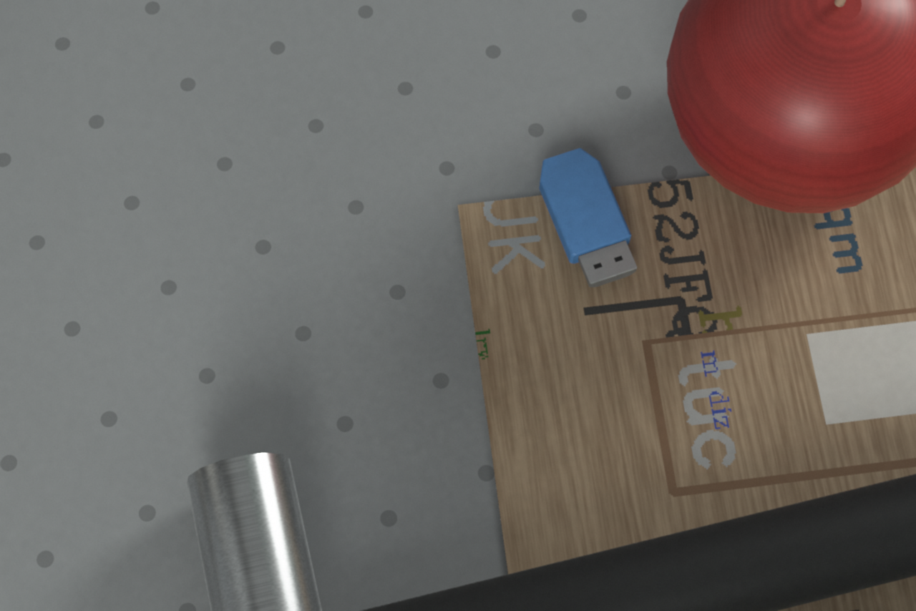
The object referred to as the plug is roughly 1.6 inches long.
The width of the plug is 0.7 inches.
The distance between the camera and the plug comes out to 16.7 inches.
